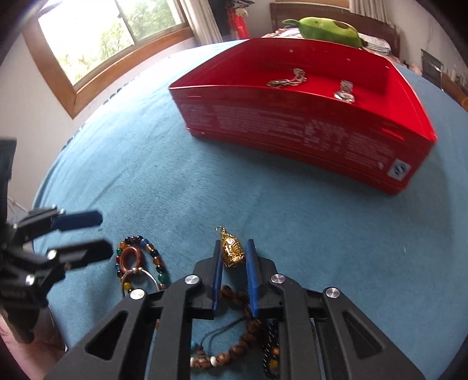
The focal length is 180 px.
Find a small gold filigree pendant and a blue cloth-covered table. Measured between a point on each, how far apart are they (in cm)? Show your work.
Small gold filigree pendant: at (231, 252), depth ≈ 11.8 cm
Blue cloth-covered table: at (175, 175), depth ≈ 17.7 cm
Difference in the image plane ≈ 8.4 cm
Depth difference = 17.7 − 11.8 = 5.9 cm
Straight-line distance = √(difference in the image plane² + depth difference²) = √(8.4² + 5.9²) = 10.3 cm
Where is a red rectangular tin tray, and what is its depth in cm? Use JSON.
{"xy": [307, 129], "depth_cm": 11.7}
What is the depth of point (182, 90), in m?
0.142
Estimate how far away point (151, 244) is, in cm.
14.4
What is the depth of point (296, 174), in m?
0.145
